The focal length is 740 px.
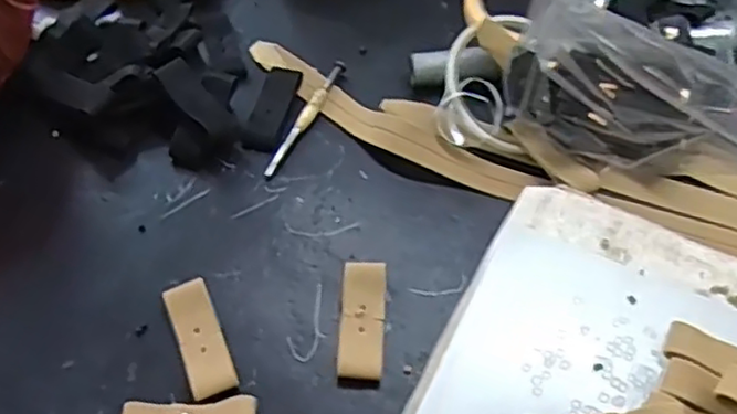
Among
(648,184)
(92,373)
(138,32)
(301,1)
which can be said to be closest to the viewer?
(92,373)

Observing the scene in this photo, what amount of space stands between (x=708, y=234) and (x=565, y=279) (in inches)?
4.55

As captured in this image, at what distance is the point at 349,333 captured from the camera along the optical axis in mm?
359

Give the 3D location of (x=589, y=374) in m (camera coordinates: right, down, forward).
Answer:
(0.087, 0.066, 0.302)

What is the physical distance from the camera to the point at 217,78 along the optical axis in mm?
438

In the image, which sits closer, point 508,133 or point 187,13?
point 508,133

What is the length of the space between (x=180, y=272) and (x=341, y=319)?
0.09 metres

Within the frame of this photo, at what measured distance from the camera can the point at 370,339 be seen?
1.178 feet

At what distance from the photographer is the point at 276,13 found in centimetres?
51.3

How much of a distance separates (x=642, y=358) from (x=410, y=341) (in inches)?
4.14

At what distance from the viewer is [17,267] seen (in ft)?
1.27

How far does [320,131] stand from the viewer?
0.44 metres

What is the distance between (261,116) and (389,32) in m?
0.12

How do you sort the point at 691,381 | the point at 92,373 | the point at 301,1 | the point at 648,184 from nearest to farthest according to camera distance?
the point at 691,381 < the point at 92,373 < the point at 648,184 < the point at 301,1

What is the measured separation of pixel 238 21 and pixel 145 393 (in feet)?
0.88

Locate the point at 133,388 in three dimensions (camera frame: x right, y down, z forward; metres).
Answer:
(-0.111, 0.086, 0.346)

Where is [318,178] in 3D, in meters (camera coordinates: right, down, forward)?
(-0.028, -0.016, 0.419)

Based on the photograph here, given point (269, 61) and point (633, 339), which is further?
point (269, 61)

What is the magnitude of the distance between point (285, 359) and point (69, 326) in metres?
0.11

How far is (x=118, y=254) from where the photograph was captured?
15.34 inches

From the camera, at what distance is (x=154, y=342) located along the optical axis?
1.185ft

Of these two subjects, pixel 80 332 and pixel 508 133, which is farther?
pixel 508 133

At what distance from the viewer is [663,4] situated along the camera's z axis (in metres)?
0.46
